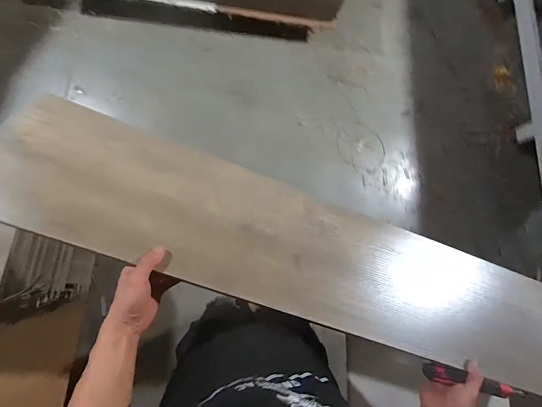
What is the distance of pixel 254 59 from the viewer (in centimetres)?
155.8

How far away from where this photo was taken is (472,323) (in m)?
0.575

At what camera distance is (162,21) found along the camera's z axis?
157.3 centimetres

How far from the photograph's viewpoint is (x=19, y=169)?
506 millimetres

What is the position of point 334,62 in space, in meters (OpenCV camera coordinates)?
(0.332, -0.742, 1.622)

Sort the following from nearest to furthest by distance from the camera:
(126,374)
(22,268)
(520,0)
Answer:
1. (126,374)
2. (22,268)
3. (520,0)

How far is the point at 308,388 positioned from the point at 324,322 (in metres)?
0.170

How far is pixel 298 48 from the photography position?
1.543 metres

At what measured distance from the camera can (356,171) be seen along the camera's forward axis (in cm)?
167.2

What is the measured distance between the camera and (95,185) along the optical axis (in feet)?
1.771

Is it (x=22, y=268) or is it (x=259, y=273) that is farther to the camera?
(x=22, y=268)

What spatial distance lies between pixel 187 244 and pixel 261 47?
1.309 metres

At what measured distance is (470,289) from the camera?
23.76 inches

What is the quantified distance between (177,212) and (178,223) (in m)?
0.020

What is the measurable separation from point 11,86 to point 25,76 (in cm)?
8.2

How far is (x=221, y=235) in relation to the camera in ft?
1.800

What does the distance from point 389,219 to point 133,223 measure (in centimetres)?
143.8

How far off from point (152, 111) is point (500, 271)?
1.500 metres

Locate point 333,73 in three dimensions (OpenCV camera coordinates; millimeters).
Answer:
(331, -690, 1639)

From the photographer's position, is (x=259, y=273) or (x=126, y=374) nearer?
(x=126, y=374)

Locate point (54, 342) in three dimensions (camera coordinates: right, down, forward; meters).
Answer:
(-0.748, 0.479, 1.147)

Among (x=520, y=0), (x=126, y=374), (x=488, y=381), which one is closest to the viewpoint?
(x=126, y=374)
